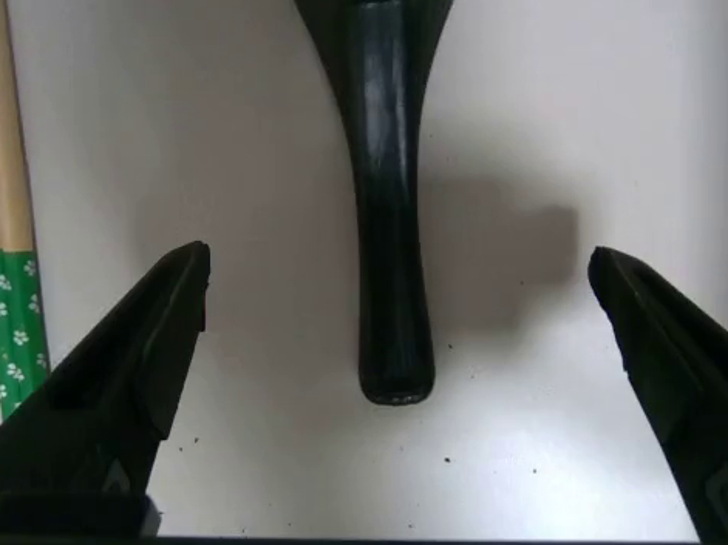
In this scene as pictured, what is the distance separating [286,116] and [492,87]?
2.38 inches

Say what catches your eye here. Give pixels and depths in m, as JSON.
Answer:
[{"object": "black spoon", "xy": [391, 179], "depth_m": 0.142}]

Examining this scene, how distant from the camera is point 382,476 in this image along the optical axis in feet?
0.56

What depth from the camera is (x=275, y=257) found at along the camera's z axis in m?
0.16

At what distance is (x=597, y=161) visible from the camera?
0.15 m

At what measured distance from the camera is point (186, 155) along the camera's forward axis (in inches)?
6.00

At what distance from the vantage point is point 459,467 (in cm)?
16.8

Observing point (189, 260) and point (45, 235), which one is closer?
point (189, 260)

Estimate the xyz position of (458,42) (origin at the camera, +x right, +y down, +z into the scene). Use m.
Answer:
(0.027, -0.066, 0.145)

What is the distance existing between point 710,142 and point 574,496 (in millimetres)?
119

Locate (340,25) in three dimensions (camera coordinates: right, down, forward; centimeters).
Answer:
(-0.6, -6.6, 13.4)

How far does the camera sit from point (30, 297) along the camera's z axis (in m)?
0.15

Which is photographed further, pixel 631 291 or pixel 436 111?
pixel 436 111

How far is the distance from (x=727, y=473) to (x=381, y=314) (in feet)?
0.29

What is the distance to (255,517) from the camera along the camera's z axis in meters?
0.17

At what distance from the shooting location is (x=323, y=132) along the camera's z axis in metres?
0.15

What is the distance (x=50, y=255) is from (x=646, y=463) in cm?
20.0
